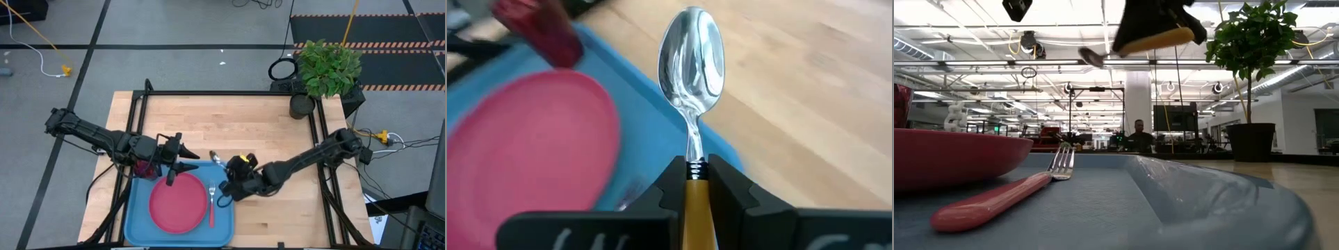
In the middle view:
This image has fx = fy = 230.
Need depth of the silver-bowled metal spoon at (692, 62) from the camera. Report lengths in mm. The silver-bowled metal spoon at (692, 62) sits about 115 millimeters away.
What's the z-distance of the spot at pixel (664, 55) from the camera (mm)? I'd say 118 millimeters.
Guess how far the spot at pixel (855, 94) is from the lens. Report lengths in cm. Looks like 26.9 centimeters.
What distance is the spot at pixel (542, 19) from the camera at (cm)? It's about 29.4 centimeters away.
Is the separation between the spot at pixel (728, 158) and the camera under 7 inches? nope
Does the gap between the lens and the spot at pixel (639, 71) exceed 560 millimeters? nope
